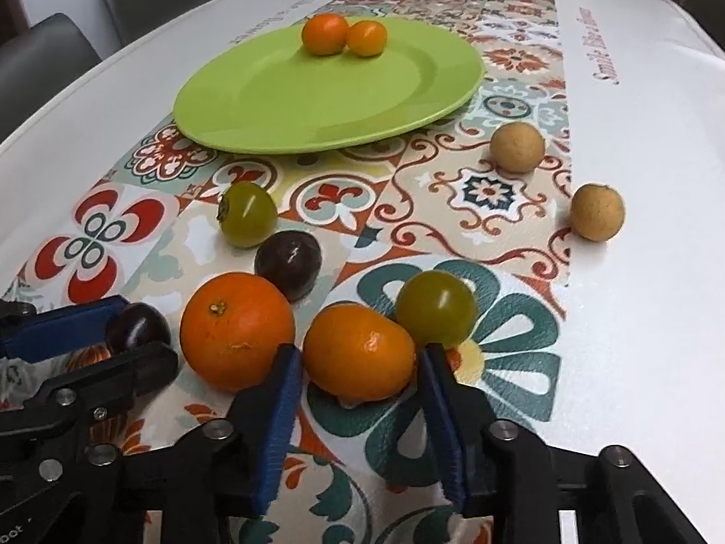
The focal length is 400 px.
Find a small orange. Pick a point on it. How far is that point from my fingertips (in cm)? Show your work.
Where the fingertips would meet: pixel (363, 356), depth ≈ 12.9 cm
Small orange: pixel (359, 353), depth ≈ 11.1 cm
Forward = object depth − fingertip depth = 11.1 − 12.9 = -1.8 cm
Right of the fingertips ≈ -0.1 cm
Down from the fingertips ≈ -0.6 cm
Distance = √(forward² + right² + down²) = √((-1.8)² + (-0.1)² + (-0.6)²) = 1.9 cm
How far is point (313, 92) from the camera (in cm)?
26.2
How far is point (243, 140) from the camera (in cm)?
20.5
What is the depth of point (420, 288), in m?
0.13
